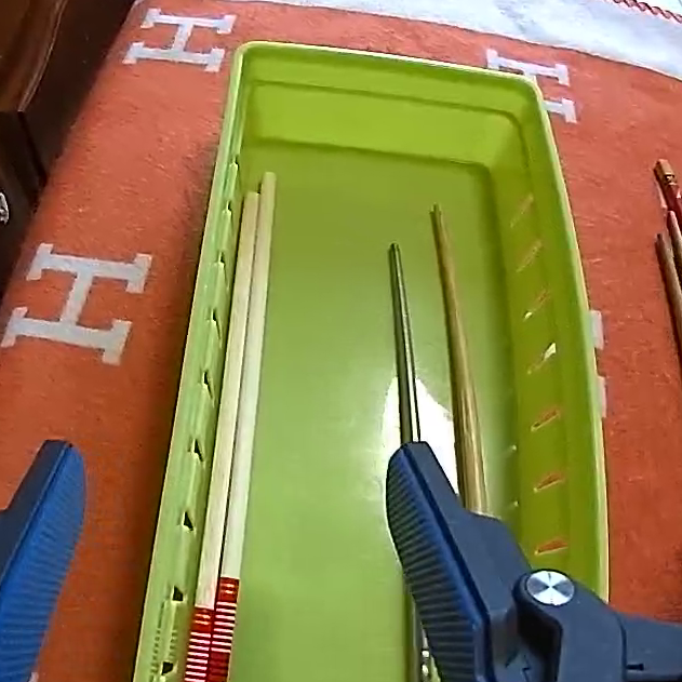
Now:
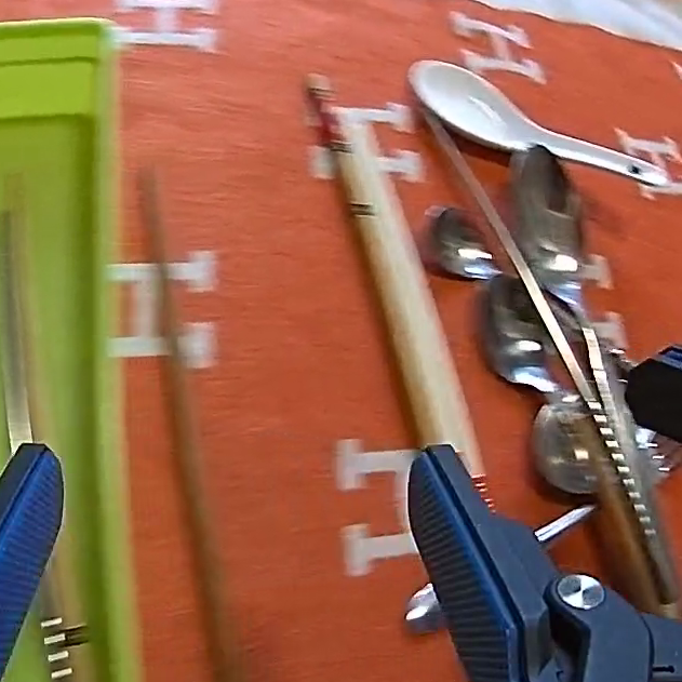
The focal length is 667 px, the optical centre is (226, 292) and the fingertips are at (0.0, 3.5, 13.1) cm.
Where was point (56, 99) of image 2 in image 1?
[463, 146]
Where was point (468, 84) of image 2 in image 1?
out of view
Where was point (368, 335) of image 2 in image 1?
out of view
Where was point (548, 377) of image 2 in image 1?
out of view
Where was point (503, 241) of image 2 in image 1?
out of view
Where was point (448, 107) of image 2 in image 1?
out of view
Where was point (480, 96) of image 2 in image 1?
out of view
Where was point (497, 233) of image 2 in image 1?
out of view
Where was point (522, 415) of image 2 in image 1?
out of view
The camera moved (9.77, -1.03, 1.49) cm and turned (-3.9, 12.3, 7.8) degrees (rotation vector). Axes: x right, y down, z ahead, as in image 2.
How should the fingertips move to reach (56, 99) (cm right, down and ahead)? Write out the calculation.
Same point in image 1: (463, 146)
Lens distortion: too large to triangulate
Estimated depth ≈ 25.3 cm
Right of the camera ≈ -6.8 cm
Down from the camera ≈ -7.7 cm
Offset = (right, down, depth) - fingertips = (-6.8, -7.7, 25.3) - (0.0, 3.5, 13.1) = (-6.8, -11.2, 12.2) cm
If I closed now, would that point be between the fingertips? no
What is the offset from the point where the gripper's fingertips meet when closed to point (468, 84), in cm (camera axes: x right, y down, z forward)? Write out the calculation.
Same point in image 1: out of view, so can't triangulate
Estimated depth ≈ 29.0 cm
Right of the camera ≈ 11.4 cm
Down from the camera ≈ -9.8 cm
Offset = (right, down, depth) - fingertips = (11.4, -9.8, 29.0) - (0.0, 3.5, 13.1) = (11.4, -13.3, 15.9) cm
If I closed now, would that point be between the fingertips? no
